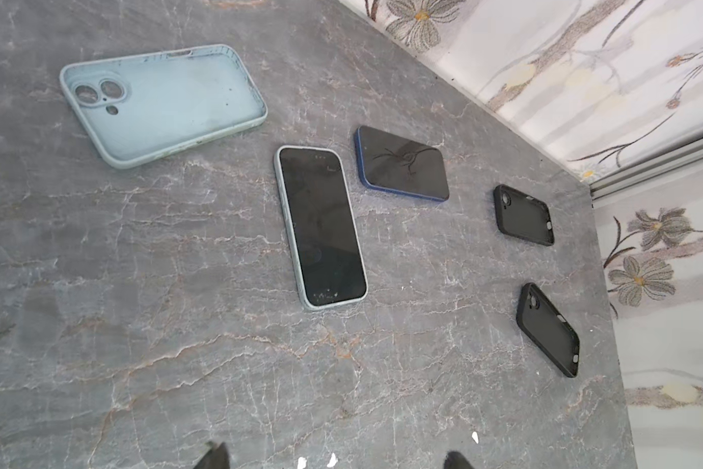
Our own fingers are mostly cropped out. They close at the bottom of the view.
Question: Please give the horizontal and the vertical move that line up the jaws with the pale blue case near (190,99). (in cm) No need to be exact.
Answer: left: 12 / up: 8

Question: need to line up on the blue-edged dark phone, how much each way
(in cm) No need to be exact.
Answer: right: 8 / up: 1

